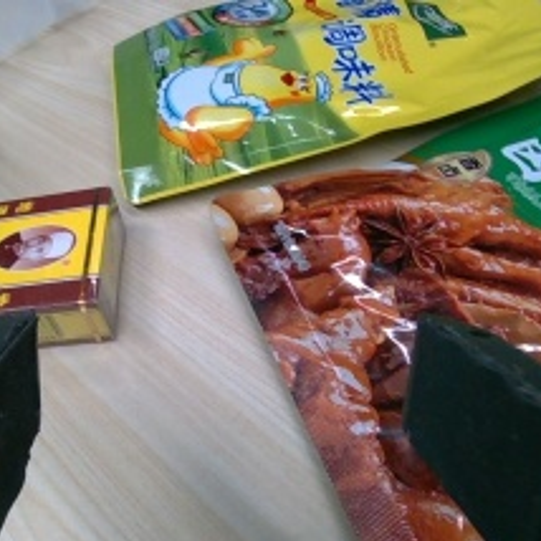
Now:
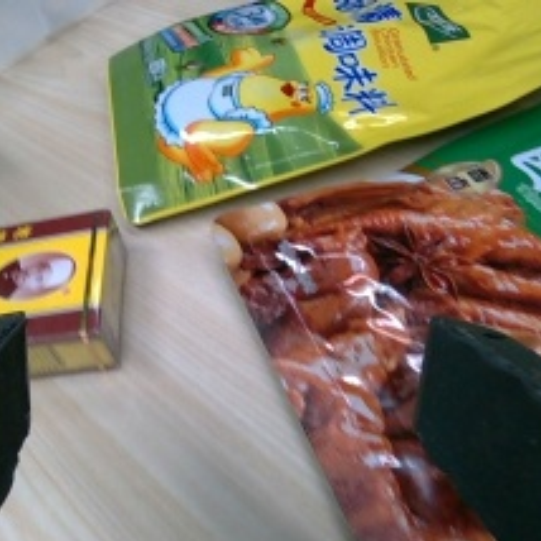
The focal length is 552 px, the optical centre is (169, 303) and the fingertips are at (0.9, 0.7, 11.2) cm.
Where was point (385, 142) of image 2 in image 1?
[380, 131]
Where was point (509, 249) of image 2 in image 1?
[496, 233]
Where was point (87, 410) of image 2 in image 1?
[82, 379]
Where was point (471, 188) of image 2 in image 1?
[462, 176]
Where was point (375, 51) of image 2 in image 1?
[374, 45]
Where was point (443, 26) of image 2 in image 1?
[440, 23]
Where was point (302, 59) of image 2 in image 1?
[302, 50]
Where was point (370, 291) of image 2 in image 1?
[361, 271]
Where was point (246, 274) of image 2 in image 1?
[242, 252]
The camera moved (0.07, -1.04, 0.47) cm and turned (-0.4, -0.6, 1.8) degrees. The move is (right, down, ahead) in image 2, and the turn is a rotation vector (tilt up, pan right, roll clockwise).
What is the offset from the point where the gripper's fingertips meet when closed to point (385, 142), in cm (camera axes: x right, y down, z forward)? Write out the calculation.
Same point in image 1: (380, 131)
Lens distortion: small
Corrected for the turn = (380, 131) rotated by (0.4, 0.6, -1.8) degrees = (382, 119)
Disparity in y = 119 − 142 = -23 px
Pixels from centre = 119 − 303 = -184 px
Depth = (focal length × move down − pixels from centre × move ahead) / disparity = (552 × (-1.04) − (-184) × 0.47) / (-23) = (-574.08 − (-86.48)) / (-23) = -487.6 / (-23) = 21.2 cm
Right of the camera = (x − centre x) × depth / focal length = (385 − 169) × 21.2 / 552 = 8.3 cm
Down from the camera = (y − centre y) × depth / focal length = (142 − 303) × 21.2 / 552 = -6.2 cm
Offset = (right, down, depth) − fingertips = (8.3, -6.2, 21.2) − (0.9, 0.7, 11.2) = (7.4, -6.9, 10.0) cm
If I closed now, would that point be between the fingertips? no
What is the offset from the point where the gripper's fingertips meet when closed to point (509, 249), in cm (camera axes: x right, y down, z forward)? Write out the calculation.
Same point in image 1: (496, 233)
Lens distortion: small
Corrected for the turn = (496, 233) rotated by (0.4, 0.6, -1.8) degrees = (502, 218)
Disparity in y = 218 − 249 = -31 px
Pixels from centre = 218 − 303 = -85 px
Depth = (focal length × move down − pixels from centre × move ahead) / disparity = (552 × (-1.04) − (-85) × 0.47) / (-31) = (-574.08 − (-39.95)) / (-31) = -534.13 / (-31) = 17.2 cm
Right of the camera = (x − centre x) × depth / focal length = (509 − 169) × 17.2 / 552 = 10.6 cm
Down from the camera = (y − centre y) × depth / focal length = (249 − 303) × 17.2 / 552 = -1.7 cm
Offset = (right, down, depth) − fingertips = (10.6, -1.7, 17.2) − (0.9, 0.7, 11.2) = (9.7, -2.4, 6.0) cm
If I closed now, would that point be between the fingertips? no
